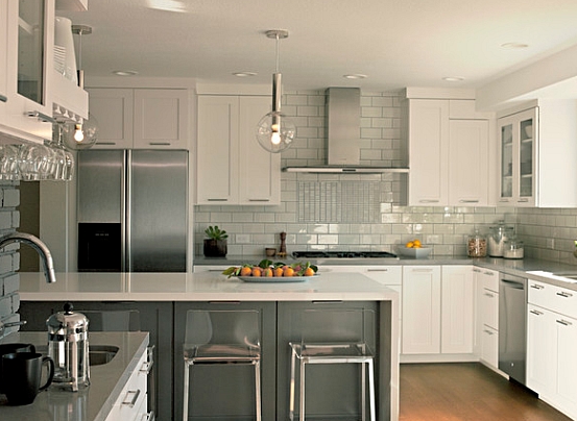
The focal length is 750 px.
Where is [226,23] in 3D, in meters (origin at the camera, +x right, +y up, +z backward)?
(-0.39, 1.18, -4.70)

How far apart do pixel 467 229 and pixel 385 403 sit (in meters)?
3.45

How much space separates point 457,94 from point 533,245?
1.64 metres

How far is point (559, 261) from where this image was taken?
21.8 ft

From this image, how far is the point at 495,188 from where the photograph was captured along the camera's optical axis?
23.8 ft

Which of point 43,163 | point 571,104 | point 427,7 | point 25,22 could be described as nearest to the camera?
point 25,22

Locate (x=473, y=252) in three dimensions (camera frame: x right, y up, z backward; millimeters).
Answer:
(1824, -418, -7374)

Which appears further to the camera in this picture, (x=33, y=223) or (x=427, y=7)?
(x=33, y=223)

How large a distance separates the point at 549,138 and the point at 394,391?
2951mm

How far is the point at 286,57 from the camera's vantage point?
18.8 ft

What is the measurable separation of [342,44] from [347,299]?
188 cm

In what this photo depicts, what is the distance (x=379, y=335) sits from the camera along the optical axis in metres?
4.64

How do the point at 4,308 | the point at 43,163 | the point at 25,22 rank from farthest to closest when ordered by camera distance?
the point at 4,308 → the point at 43,163 → the point at 25,22

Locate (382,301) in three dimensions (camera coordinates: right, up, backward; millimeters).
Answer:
(575, -559, -4571)

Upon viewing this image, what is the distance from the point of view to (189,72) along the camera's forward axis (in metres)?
6.49

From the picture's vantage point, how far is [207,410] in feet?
15.0

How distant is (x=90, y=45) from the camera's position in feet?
17.7

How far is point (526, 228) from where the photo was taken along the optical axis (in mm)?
7405

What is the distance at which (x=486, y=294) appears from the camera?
21.8 feet

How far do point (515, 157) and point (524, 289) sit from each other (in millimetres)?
1477

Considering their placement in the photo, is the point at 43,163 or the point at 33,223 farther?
the point at 33,223

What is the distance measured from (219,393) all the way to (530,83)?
3.43 m

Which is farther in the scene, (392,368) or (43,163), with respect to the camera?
(392,368)
